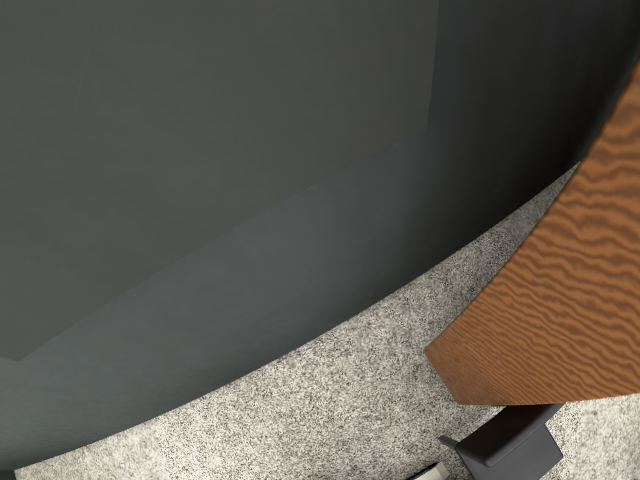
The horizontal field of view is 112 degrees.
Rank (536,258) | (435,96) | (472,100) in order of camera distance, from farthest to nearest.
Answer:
1. (472,100)
2. (435,96)
3. (536,258)

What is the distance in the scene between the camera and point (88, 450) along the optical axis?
1.765m

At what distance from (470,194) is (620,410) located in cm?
196.6

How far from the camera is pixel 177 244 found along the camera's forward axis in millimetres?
618

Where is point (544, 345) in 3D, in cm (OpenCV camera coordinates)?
(55.5, 26.1, 65.1)

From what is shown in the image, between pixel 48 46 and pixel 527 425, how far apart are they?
1469 mm

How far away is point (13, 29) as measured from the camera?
19.1 cm

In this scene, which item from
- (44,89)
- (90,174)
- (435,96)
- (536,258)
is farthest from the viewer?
(435,96)

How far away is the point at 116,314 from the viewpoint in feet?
2.660

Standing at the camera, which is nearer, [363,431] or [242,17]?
[242,17]

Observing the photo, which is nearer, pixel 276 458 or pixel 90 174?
pixel 90 174

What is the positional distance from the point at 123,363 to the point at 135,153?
39.60 inches

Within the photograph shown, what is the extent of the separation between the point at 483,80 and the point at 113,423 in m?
2.581

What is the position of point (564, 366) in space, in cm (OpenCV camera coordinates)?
(58.5, 30.3, 59.3)

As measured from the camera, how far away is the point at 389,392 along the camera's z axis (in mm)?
1793

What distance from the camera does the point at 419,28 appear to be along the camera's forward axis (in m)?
0.478

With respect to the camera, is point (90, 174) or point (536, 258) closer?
point (90, 174)

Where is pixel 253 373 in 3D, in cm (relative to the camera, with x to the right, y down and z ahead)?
(-42.7, 85.7, 196.2)

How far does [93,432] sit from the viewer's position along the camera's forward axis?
158.6 cm

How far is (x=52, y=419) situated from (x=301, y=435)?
1453mm

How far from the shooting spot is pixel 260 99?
463 mm

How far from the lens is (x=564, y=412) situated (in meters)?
1.497

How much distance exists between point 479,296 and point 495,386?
46.6 cm
